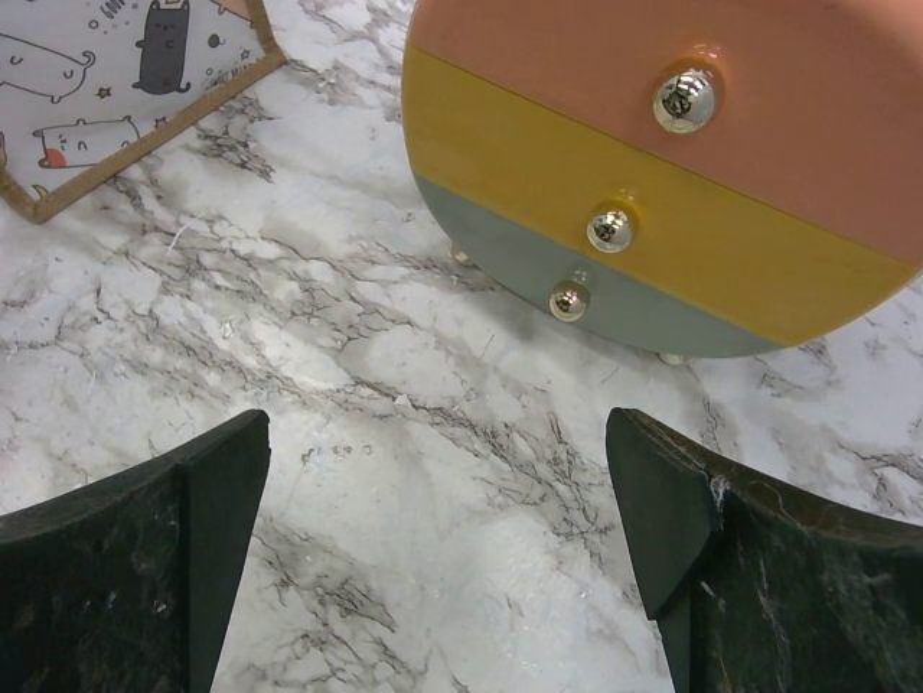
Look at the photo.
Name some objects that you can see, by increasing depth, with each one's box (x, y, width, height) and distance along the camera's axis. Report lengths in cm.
colorful mini drawer box: [404, 0, 519, 357], 21.3 cm
white cat print cloth: [0, 0, 264, 199], 34.4 cm

